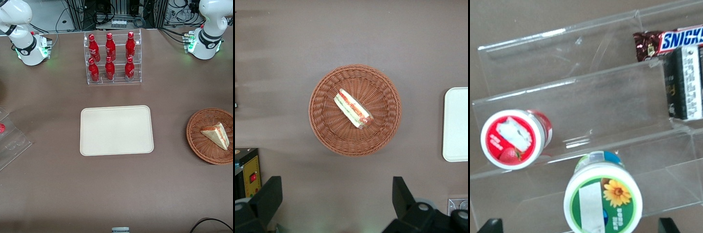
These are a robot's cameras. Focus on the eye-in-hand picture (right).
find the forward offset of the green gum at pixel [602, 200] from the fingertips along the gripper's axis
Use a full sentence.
The fingertips would draw level with the green gum at pixel [602, 200] after a forward move of 3 centimetres.
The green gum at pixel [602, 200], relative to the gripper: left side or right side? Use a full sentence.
Measured against the claw, the green gum at pixel [602, 200] lies right.
